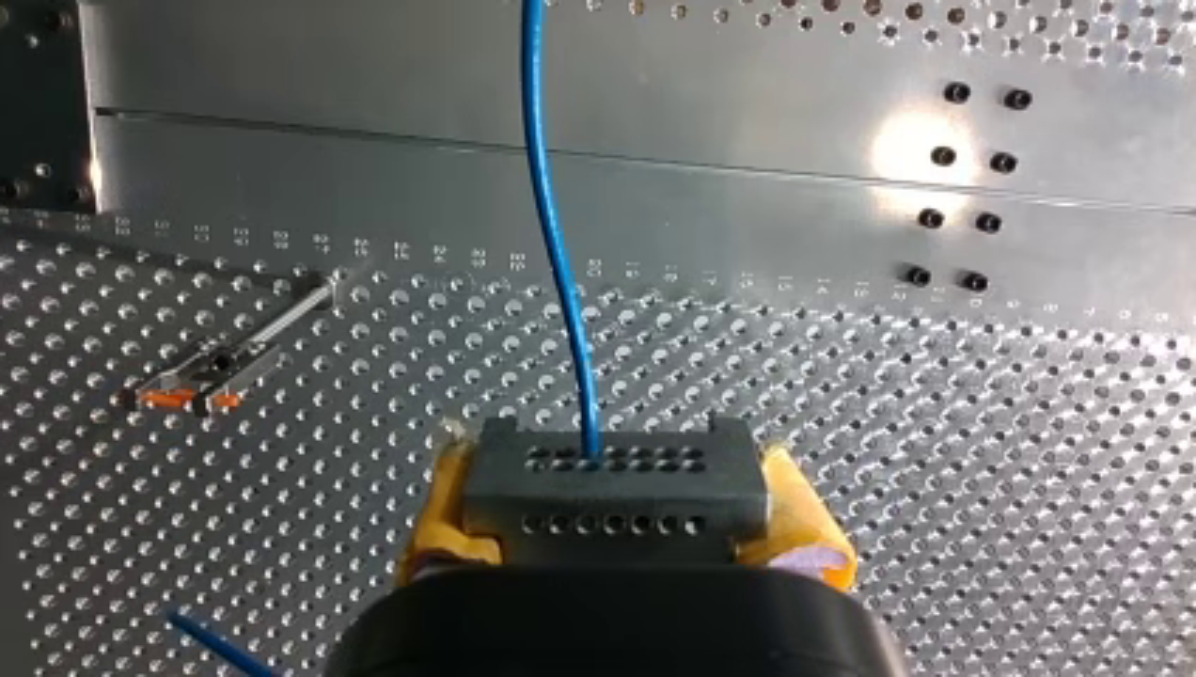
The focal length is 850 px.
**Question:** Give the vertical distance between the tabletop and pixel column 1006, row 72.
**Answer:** Its height is 0.0 centimeters.

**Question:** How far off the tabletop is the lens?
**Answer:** The camera is at 43.2 centimeters.

